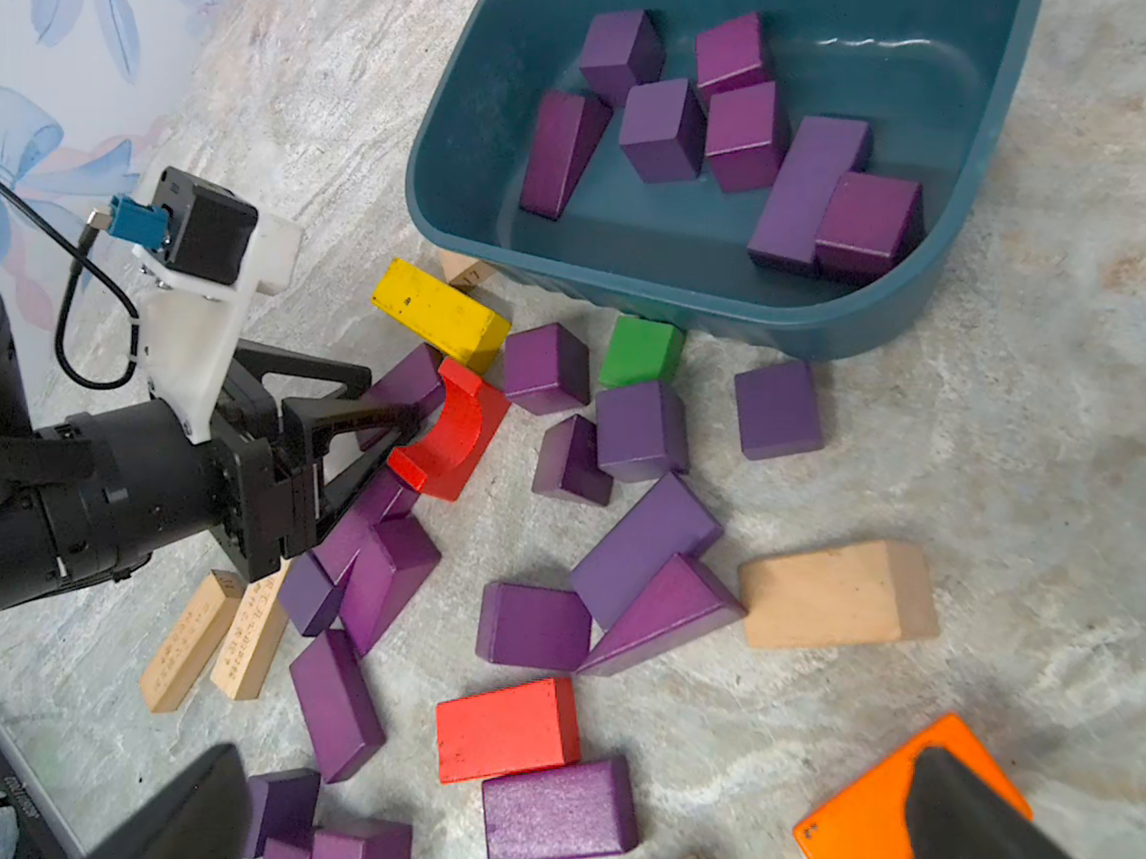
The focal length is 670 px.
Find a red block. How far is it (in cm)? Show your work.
Position in the image: (432, 463)
Edge pixels: (417, 489), (480, 377)
Span in pixels = √((480 - 417)² + (489 - 377)²) = 129 px
Actual span ≈ 5.9 cm
Depth = focal length × actual span / span in pixels = 670 × 5.9 / 129 = 30.6 cm
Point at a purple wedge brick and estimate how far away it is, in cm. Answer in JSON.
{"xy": [572, 118], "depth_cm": 35.3}
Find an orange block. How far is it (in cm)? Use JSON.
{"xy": [506, 730], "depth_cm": 28.3}
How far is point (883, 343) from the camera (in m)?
0.26
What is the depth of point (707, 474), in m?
0.29
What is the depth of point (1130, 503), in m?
0.22
